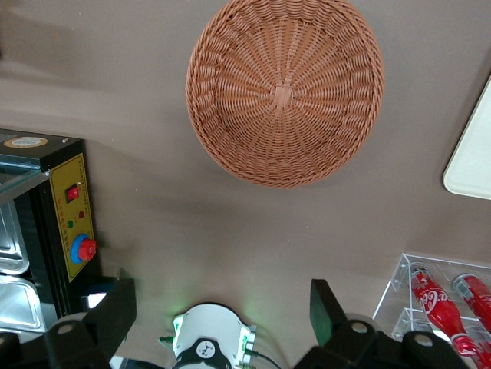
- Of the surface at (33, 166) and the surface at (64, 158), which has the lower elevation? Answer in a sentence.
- The one that's lower is the surface at (64, 158).
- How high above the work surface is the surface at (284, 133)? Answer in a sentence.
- Relative to the work surface, the height of the surface at (284, 133) is 1.9 cm.
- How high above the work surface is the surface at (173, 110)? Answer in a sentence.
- The surface at (173, 110) is 0.0 cm above the work surface.
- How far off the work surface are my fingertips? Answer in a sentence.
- The tool tip's height over the work surface is 39.1 cm.
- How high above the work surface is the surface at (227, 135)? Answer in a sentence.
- The surface at (227, 135) is 1.7 cm above the work surface.
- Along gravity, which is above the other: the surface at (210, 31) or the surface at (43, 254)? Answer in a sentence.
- The one that's higher is the surface at (43, 254).
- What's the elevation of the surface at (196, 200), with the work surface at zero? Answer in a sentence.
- Measured up from the work surface, the surface at (196, 200) is at 0.0 cm.
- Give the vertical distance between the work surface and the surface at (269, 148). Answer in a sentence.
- Measured up from the work surface, the surface at (269, 148) is at 1.6 cm.
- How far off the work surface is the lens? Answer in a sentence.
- The camera is 51.8 cm above the work surface.
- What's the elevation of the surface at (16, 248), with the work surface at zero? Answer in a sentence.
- The surface at (16, 248) is 10.5 cm above the work surface.
